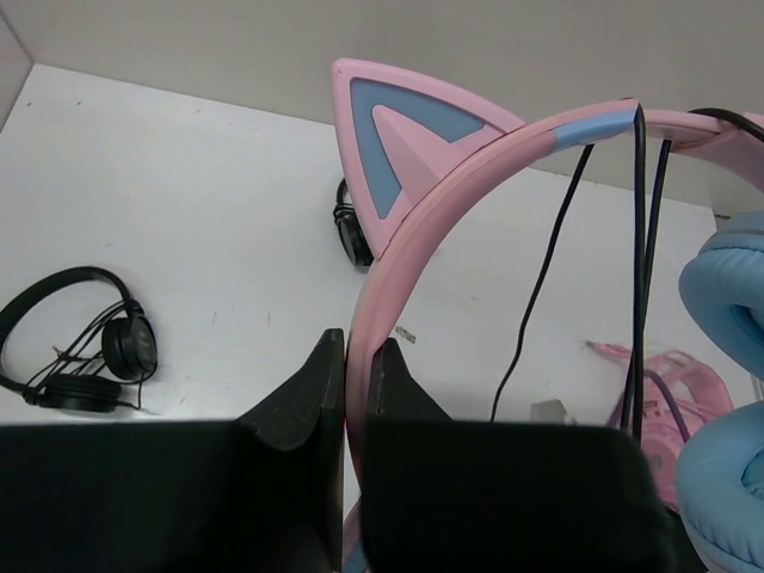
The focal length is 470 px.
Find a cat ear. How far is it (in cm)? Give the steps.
Location: (410, 125)
Edges: (334, 65), (439, 179)
Size in pixels = sqrt((439 - 334)^2 + (179 - 65)^2) = 155 px
True size: about 4.0 cm
Depth = focal length * true size / size in pixels = 470 * 4.0 / 155 = 12.1 cm
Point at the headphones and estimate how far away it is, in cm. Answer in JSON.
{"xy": [128, 343], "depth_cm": 47.5}
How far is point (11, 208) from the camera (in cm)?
55.8
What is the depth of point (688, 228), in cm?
79.7
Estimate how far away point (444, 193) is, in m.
0.12
